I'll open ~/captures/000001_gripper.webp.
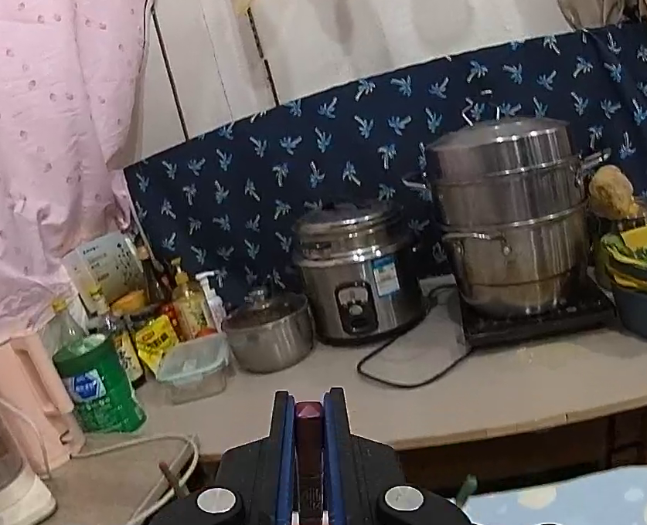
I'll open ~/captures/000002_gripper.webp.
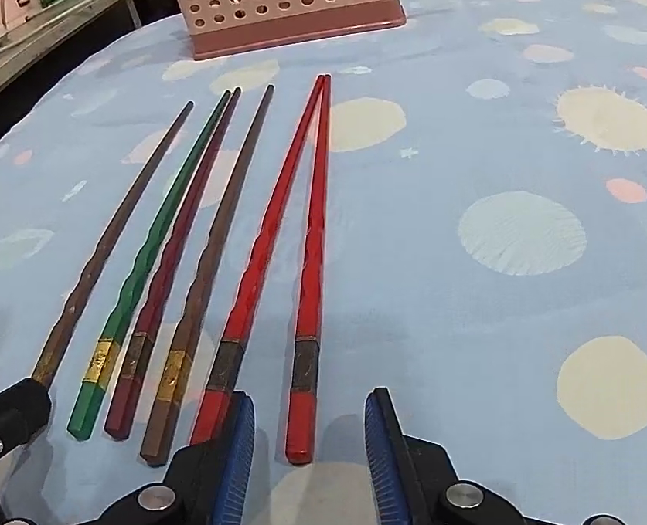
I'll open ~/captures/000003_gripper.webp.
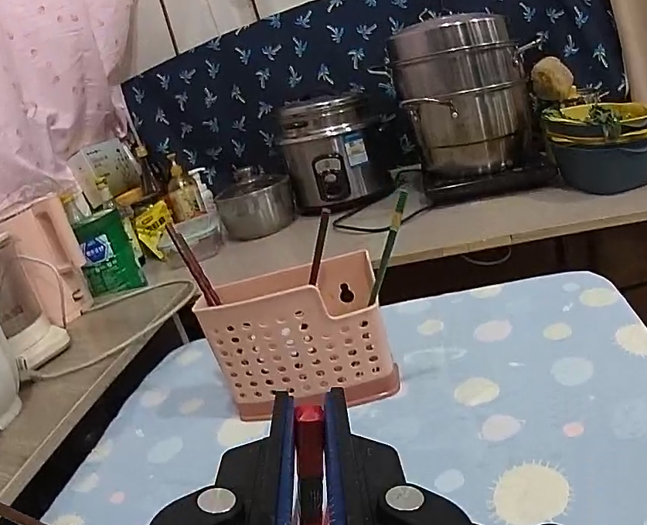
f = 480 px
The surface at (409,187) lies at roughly one thousand one hundred sixty-seven millimetres from the camera.
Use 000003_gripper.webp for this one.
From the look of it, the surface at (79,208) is one thousand one hundred eighty-three millimetres from the camera.
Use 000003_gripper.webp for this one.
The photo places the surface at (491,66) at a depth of eight hundred thirty-one millimetres.
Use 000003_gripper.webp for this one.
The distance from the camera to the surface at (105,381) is five hundred ninety-three millimetres.
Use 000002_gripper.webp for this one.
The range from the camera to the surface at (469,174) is two hundred millimetres.
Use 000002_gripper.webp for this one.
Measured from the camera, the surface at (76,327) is one hundred eighty-one millimetres away.
